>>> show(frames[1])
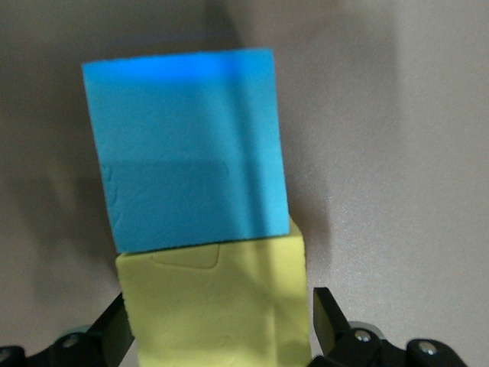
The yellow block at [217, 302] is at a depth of ten centimetres.
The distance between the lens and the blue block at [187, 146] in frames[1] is nine centimetres.
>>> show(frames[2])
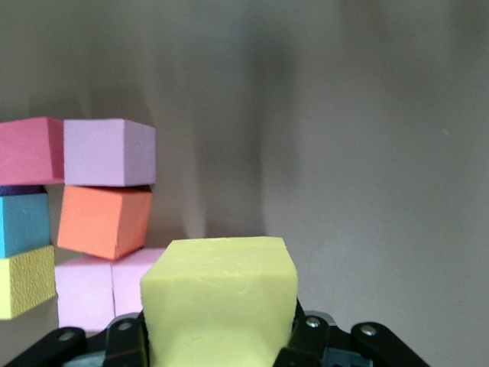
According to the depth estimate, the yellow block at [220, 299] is eleven centimetres from the camera.
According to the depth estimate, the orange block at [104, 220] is twenty-six centimetres from the camera.
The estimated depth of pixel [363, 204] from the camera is twenty-nine centimetres.
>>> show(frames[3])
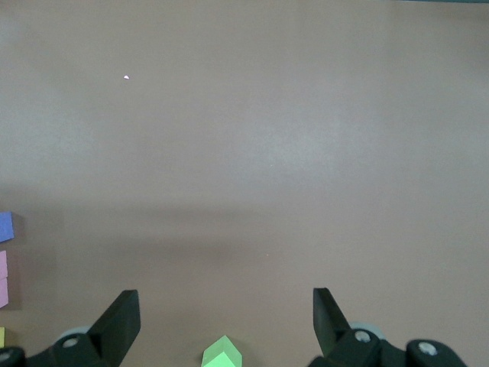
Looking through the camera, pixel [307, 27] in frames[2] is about thirty centimetres away.
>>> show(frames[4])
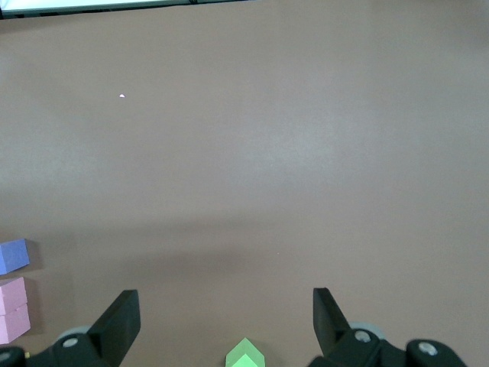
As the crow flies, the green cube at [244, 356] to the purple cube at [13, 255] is fifty-three centimetres.
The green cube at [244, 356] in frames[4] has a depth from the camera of sixty centimetres.
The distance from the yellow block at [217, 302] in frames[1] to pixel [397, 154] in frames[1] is eleven centimetres.
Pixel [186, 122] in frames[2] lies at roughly thirty-two centimetres from the camera.
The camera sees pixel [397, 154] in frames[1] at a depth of fifteen centimetres.
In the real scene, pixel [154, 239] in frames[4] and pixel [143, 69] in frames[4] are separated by thirty-seven centimetres, point to point.
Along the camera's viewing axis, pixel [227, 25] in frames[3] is sixty-one centimetres out.
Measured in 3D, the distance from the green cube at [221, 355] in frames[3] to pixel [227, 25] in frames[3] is sixty-eight centimetres.
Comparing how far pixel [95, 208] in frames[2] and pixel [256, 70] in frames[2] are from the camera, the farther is pixel [256, 70] in frames[2].
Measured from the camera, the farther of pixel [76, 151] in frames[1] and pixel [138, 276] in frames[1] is pixel [76, 151] in frames[1].
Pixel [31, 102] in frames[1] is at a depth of fifteen centimetres.
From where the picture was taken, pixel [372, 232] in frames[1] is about sixteen centimetres away.
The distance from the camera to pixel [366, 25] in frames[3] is sixty centimetres.
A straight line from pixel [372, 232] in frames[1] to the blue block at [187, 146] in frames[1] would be eleven centimetres long.
